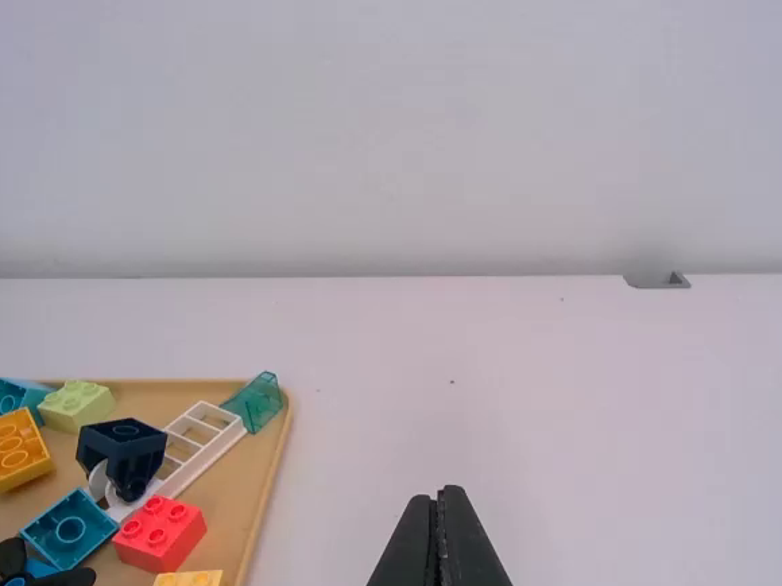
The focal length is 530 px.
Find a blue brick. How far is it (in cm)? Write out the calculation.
Pixel: (74, 528)
Edges: (51, 508), (88, 553)
Size in pixels = √((88 − 51)² + (553 − 508)²) = 58 px
Physical size ≈ 3.1 cm
Depth = focal length × physical size / size in pixels = 530 × 3.1 / 58 = 28.3 cm
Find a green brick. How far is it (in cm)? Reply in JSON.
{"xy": [77, 404], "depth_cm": 35.7}
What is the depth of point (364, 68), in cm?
47.8
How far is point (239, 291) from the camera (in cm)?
53.9
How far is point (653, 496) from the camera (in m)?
0.325
